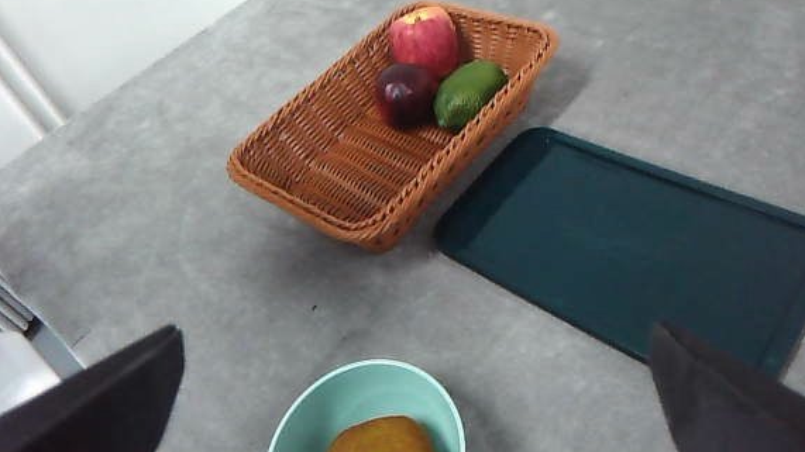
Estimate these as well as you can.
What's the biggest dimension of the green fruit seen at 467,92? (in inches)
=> It's about 3.0in long.
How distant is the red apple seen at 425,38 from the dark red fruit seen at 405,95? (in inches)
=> About 2.8in.
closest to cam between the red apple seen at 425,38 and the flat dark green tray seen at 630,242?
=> the flat dark green tray
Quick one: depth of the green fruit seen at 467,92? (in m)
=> The green fruit seen at 467,92 sits about 0.563m away.
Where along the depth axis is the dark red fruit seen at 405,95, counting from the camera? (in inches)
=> The dark red fruit seen at 405,95 sits about 22.8in away.
